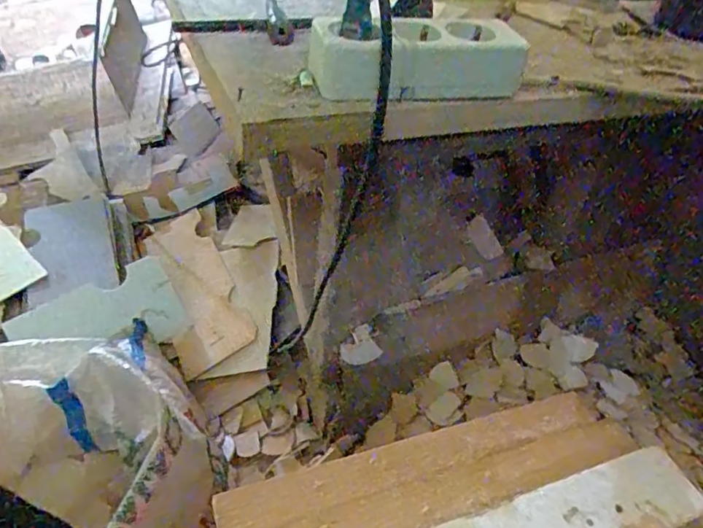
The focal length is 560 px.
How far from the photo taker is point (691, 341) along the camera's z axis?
31.03 inches

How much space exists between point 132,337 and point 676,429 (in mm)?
801

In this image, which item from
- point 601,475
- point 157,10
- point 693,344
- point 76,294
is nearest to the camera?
point 601,475

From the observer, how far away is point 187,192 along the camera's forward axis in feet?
4.02

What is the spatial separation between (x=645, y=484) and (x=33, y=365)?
0.65 meters

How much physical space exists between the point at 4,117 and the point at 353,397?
1056mm

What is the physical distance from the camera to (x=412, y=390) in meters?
0.79

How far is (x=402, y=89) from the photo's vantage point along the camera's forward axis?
0.40 metres

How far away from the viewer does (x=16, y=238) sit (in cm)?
101.4

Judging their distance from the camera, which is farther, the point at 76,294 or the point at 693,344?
the point at 76,294

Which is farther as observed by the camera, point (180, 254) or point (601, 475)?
point (180, 254)

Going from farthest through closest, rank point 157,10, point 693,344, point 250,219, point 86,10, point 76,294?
point 157,10
point 86,10
point 250,219
point 76,294
point 693,344

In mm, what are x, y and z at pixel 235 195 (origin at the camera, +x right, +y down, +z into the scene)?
(-247, -147, 1194)

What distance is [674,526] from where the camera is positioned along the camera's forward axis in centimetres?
37.6

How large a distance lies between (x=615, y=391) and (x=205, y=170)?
3.026 feet

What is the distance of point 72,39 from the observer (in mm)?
1539

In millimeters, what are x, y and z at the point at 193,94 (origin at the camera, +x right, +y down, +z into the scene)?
(-435, -468, 1539)

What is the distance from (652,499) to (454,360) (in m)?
0.41

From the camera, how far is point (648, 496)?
0.39 meters

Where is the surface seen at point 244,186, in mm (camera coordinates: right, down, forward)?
(-228, -166, 1192)

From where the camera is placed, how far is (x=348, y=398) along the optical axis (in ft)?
2.60

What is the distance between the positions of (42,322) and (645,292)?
923 millimetres

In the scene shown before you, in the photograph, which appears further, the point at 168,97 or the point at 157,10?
the point at 157,10
